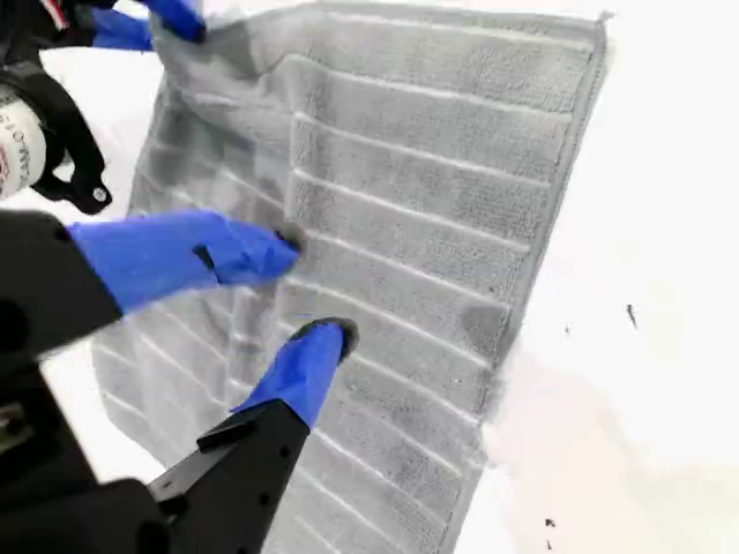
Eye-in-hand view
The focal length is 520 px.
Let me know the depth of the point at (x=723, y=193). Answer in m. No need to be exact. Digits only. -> 0.16
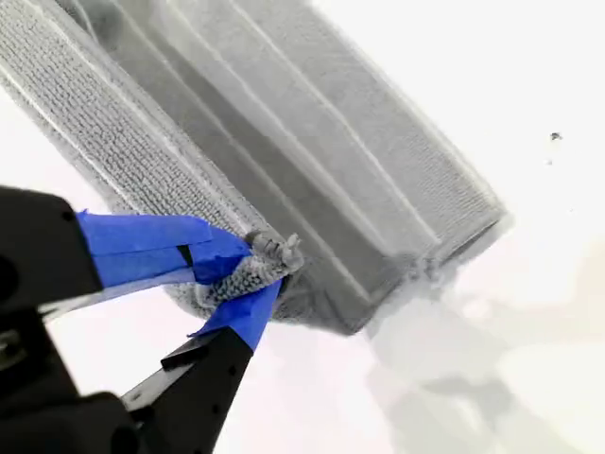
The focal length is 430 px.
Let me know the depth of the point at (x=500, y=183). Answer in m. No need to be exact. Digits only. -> 0.18
